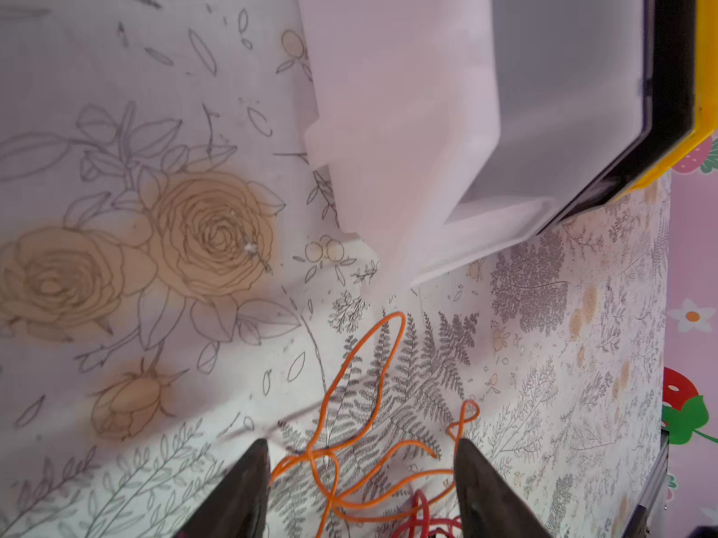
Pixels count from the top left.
Can you tell how far pixel (x=325, y=474) is from the camera? Answer in centimetres. Answer: 13.6 centimeters
the depth at pixel (x=167, y=491)? Answer in centimetres. Answer: 10.0 centimeters
I'd like the distance from the camera to pixel (x=364, y=324). Answer in centimetres. Answer: 14.6 centimeters
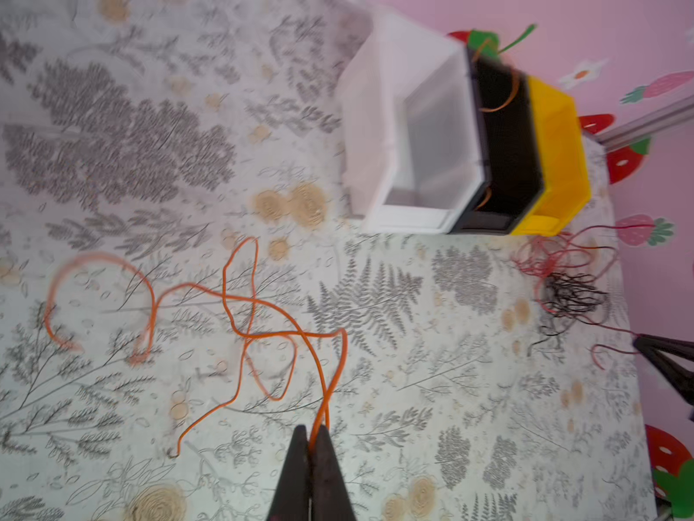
Can you tell how far pixel (x=397, y=37) is from the camera? Answer in centimetres. Answer: 31.4 centimeters
the depth at pixel (x=428, y=367)? Answer in centimetres. Answer: 35.0 centimeters
I'd like the distance from the camera to pixel (x=18, y=485). Answer in centimetres. Answer: 14.9 centimeters
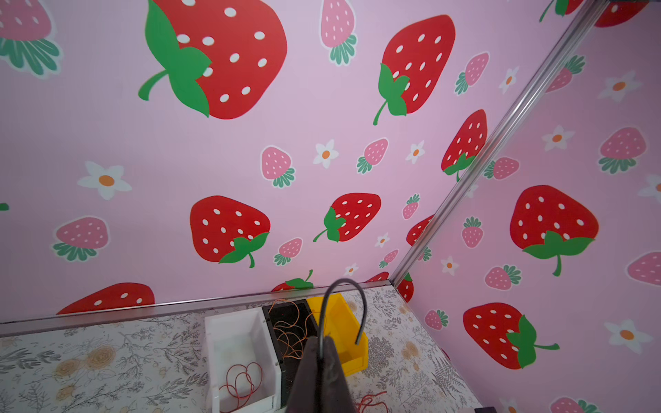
Can you tell how far pixel (x=232, y=333) is from the camera? Answer in centimetres. Answer: 53.1 centimeters
the depth at pixel (x=253, y=363)? Answer in centimetres. Answer: 51.0 centimeters
I'd like the distance from the camera to pixel (x=457, y=149). Answer in centimetres. Answer: 69.8 centimeters
